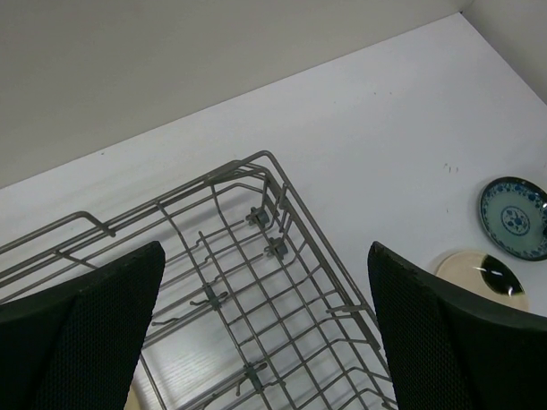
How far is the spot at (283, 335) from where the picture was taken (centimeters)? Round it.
The spot at (283, 335) appears at a camera distance of 48 centimeters.
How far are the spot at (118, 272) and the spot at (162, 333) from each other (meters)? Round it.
Going straight from the spot at (118, 272) to the spot at (162, 333) covers 0.40 meters.
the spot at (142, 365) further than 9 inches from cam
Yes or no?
Yes
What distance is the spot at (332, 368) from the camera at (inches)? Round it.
The spot at (332, 368) has a depth from the camera of 19 inches.
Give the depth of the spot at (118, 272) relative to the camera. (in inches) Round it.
Looking through the camera, the spot at (118, 272) is about 4 inches away.
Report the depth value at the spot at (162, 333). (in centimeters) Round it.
In camera coordinates, the spot at (162, 333) has a depth of 47 centimeters.
